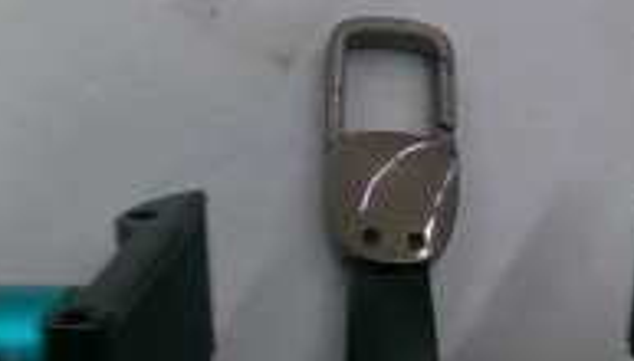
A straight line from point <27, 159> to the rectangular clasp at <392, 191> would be 5.8 cm long.
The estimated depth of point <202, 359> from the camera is 10.0 cm.
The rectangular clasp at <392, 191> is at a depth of 11.0 cm.
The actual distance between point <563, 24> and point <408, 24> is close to 3.0 cm.
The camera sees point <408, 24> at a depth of 12.3 cm.
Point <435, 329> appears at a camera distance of 10.1 cm.
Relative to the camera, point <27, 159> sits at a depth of 11.5 cm.
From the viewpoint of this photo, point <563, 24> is 13.0 cm away.
